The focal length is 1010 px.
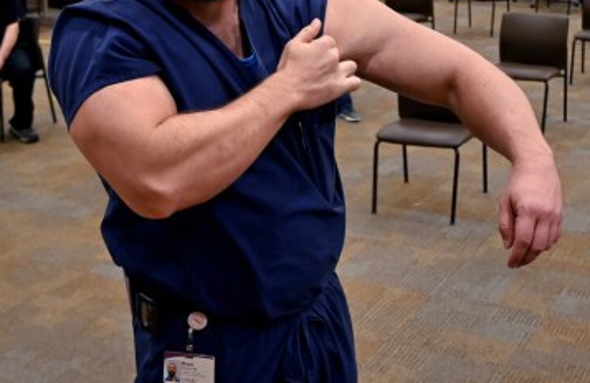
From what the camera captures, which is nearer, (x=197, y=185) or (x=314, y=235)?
(x=197, y=185)

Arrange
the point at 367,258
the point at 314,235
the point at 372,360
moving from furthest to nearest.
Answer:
the point at 367,258 → the point at 372,360 → the point at 314,235

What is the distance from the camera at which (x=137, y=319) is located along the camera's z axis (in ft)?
5.54

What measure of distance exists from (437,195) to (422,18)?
3426 millimetres

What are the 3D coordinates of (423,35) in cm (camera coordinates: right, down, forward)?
(21, -26, 165)

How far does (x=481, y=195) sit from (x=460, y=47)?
3.87m

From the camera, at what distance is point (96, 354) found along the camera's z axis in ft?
12.1

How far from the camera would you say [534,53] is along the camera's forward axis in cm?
638

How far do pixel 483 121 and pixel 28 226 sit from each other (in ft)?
12.4

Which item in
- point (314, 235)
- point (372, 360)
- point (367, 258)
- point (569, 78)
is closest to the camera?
point (314, 235)

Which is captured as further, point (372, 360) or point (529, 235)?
point (372, 360)

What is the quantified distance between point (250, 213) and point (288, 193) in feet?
0.24

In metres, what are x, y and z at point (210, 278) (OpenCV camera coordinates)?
(-0.13, 0.13, 1.56)

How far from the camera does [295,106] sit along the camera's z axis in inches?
55.2

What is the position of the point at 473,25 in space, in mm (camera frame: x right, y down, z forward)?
(1885, -1755, 10684)

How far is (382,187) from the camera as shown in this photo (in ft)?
18.1

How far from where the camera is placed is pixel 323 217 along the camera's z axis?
1.61 m

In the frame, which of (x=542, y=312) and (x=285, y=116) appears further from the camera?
(x=542, y=312)

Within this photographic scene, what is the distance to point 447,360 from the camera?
3616 mm

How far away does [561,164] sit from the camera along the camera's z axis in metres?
5.92

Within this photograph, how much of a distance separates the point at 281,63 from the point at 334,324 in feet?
1.66

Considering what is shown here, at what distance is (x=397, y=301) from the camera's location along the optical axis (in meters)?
4.11

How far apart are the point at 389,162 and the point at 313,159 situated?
439cm
